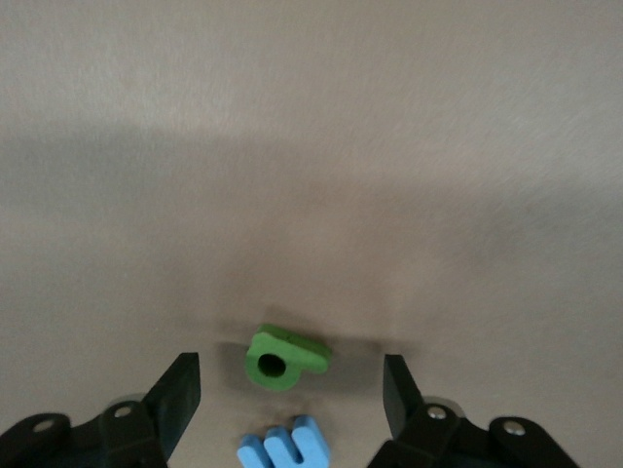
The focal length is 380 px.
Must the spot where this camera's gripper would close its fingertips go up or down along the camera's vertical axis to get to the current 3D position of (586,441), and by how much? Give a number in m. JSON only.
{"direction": "down", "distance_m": 0.023}

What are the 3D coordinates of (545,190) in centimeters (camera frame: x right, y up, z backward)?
(8.5, 1.7, -13.8)

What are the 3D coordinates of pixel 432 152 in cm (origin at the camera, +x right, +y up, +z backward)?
(4.3, 3.1, -13.9)

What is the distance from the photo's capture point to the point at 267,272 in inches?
6.05

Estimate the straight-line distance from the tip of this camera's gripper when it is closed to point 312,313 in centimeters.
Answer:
3.4

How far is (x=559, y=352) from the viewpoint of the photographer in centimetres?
15.0

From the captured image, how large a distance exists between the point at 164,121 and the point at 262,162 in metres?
0.041

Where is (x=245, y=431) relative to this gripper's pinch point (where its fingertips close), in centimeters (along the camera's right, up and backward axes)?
(-2.1, -2.5, -0.6)

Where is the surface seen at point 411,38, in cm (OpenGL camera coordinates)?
(3.4, 7.0, -13.1)

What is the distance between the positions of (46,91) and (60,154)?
2.4 cm

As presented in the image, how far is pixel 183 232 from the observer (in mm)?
153

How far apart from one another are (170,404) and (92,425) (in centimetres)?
2.3

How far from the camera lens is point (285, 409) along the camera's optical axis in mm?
166

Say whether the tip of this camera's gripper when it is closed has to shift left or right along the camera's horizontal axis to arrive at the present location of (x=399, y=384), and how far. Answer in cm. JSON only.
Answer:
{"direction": "right", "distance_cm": 3.9}

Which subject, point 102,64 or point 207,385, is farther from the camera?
point 207,385

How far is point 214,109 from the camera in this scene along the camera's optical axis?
5.60 inches

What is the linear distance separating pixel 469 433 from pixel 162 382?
0.324 feet

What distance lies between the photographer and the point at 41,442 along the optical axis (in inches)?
3.72

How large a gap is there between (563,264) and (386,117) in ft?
0.287

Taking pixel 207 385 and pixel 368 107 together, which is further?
pixel 207 385

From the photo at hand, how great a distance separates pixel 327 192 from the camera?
14.5 centimetres

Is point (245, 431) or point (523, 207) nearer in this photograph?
point (523, 207)

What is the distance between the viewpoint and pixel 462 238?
0.144 meters

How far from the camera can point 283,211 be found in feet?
0.485

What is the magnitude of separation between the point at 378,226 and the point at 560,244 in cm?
6.9
